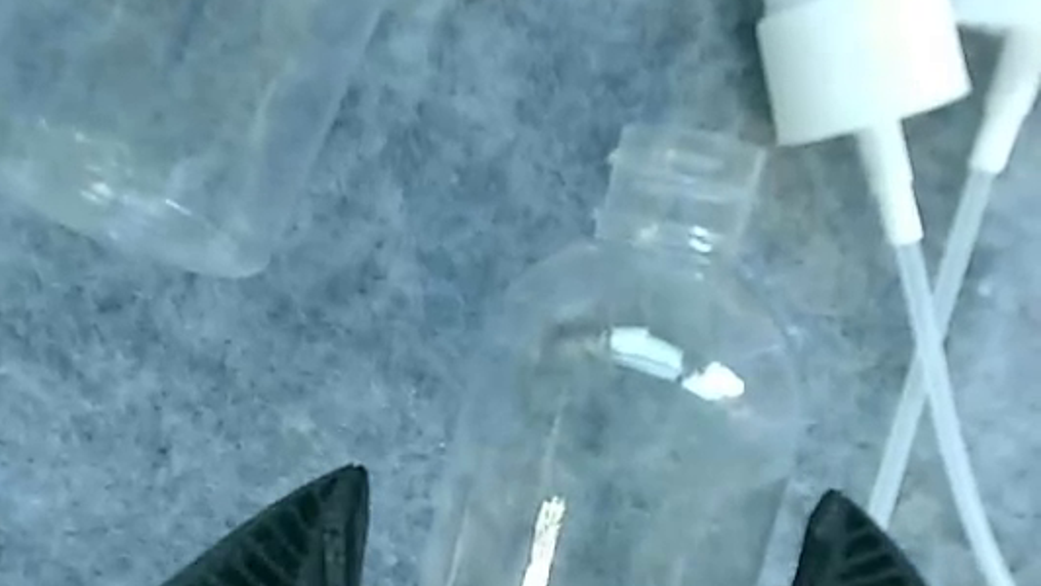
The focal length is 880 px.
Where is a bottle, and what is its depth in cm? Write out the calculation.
Position in the image: (622, 456)
Edges: (455, 439), (770, 528)
Apparent size = sqrt((770 - 455)^2 + (528 - 439)^2) = 327 px
Real size ≈ 4.9 cm
Distance = focal length * real size / apparent size = 880 * 4.9 / 327 = 13.2 cm
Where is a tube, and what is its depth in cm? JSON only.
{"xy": [920, 309], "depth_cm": 12.5}
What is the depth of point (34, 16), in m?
0.13
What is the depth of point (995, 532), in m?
0.13
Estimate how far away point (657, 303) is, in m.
0.13
